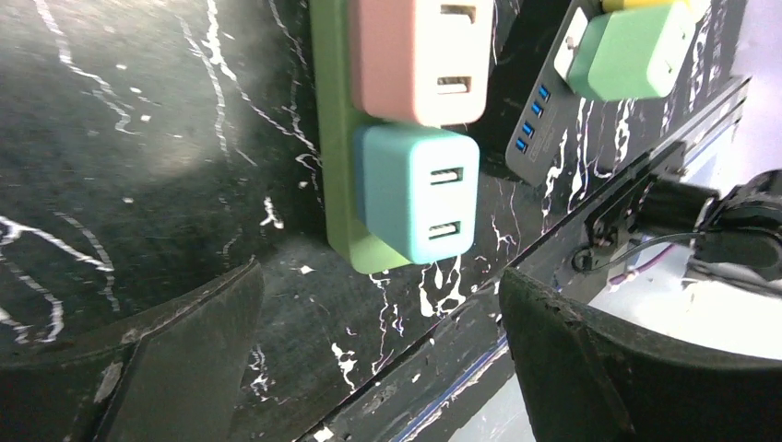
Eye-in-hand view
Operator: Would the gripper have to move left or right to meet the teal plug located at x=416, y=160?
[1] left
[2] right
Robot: 2
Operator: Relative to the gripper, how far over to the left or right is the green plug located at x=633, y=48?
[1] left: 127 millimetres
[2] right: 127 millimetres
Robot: 2
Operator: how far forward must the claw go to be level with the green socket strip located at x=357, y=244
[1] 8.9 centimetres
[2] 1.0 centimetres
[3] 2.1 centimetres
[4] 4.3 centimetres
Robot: 3
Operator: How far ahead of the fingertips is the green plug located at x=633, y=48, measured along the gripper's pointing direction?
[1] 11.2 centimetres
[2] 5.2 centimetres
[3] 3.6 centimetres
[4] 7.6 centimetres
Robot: 1
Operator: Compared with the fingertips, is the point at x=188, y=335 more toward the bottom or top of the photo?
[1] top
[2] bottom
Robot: 2
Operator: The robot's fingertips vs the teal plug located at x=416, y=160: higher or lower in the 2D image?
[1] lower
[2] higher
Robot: 1
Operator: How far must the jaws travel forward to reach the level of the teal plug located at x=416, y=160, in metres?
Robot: 0.007 metres
